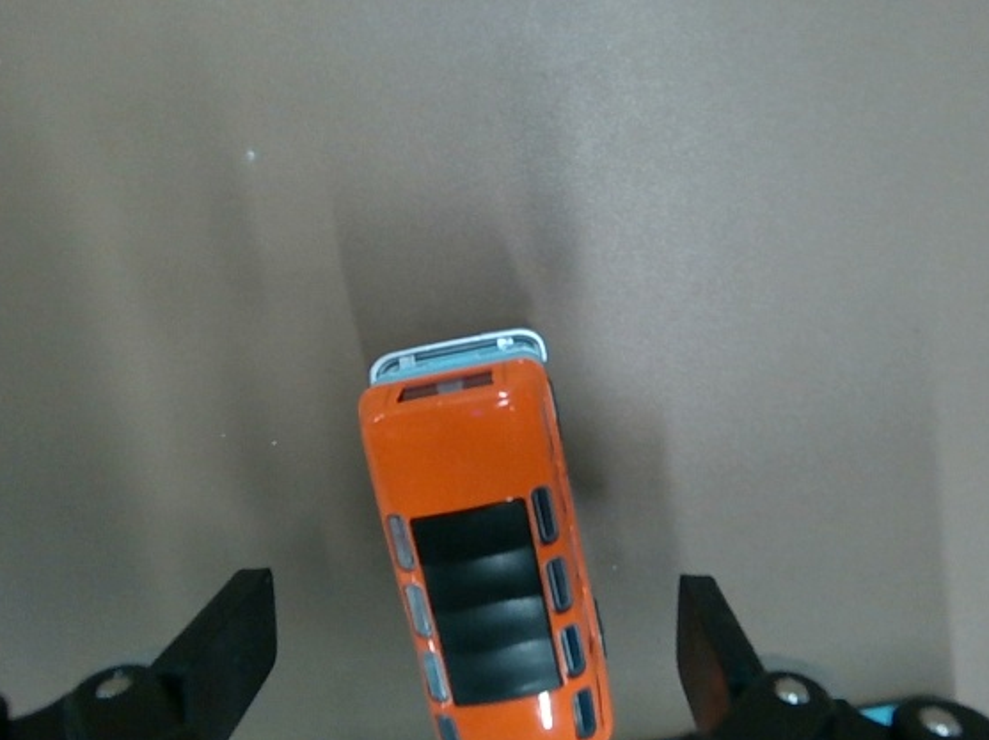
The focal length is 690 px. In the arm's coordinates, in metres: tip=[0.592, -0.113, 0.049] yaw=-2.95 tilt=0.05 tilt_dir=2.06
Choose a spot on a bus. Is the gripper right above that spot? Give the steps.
Bus: at (480, 558)
Spot straight below the gripper: (482, 591)
Error right in the picture ≈ 0.000 m
Error up in the picture ≈ 0.010 m
Picture right, in the arm's axes = (cos(yaw), sin(yaw)) = (cos(-2.95), sin(-2.95)) = (-0.982, -0.190)
Picture up, in the arm's axes = (-sin(yaw), cos(yaw)) = (0.190, -0.982)
Move = error right × picture right + error up × picture up = 0.000 × (-0.982, -0.190) + 0.010 × (0.190, -0.982) = (0.002, -0.010) m
Goal = tip + move = (0.592, -0.113) + (0.002, -0.010) = (0.594, -0.123) m
Length of the move = √(0.002² + (-0.010)²) = 0.010 m
Lined up (within 0.02 m)? 0.010 < 0.02, so yes
